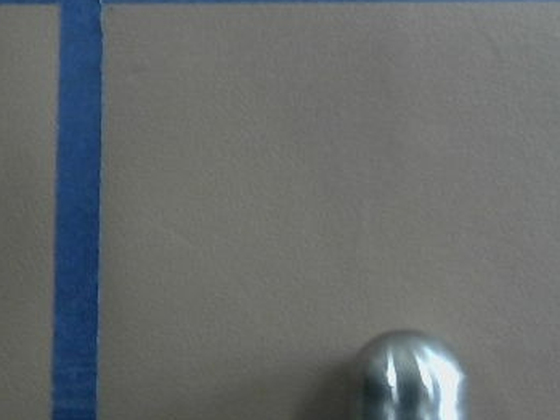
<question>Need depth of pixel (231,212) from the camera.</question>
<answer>0.166 metres.</answer>
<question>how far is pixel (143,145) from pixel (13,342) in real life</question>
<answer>0.051 metres.</answer>
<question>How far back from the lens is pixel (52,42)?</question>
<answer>0.170 metres.</answer>
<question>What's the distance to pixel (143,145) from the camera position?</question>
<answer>0.168 metres.</answer>
